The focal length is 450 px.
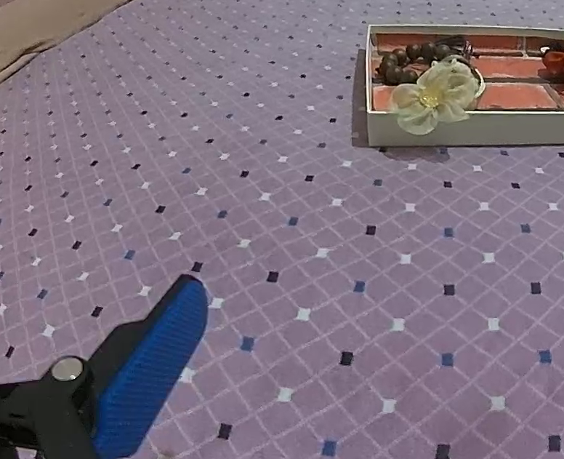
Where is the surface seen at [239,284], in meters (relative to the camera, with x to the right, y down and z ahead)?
(-0.027, 0.034, 0.278)

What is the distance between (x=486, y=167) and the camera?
330mm

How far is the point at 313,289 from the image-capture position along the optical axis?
0.27 meters

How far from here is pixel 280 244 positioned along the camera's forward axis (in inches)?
11.79

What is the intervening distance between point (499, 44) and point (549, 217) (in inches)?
13.47

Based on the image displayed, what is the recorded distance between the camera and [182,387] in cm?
23.0

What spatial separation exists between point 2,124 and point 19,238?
0.29 m

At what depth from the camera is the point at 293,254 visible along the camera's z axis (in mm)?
292

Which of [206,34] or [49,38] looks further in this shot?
[49,38]

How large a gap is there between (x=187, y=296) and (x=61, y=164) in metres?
0.38

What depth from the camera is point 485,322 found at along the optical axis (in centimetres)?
22.9

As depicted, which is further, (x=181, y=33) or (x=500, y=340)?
(x=181, y=33)

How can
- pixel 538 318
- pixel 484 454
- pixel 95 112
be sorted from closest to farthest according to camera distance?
pixel 484 454 → pixel 538 318 → pixel 95 112

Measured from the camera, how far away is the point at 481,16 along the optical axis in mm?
606

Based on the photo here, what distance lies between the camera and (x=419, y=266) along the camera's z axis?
270 millimetres

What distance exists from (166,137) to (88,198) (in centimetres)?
10.8

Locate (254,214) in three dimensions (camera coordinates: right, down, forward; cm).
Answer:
(-2.0, -1.1, 32.6)
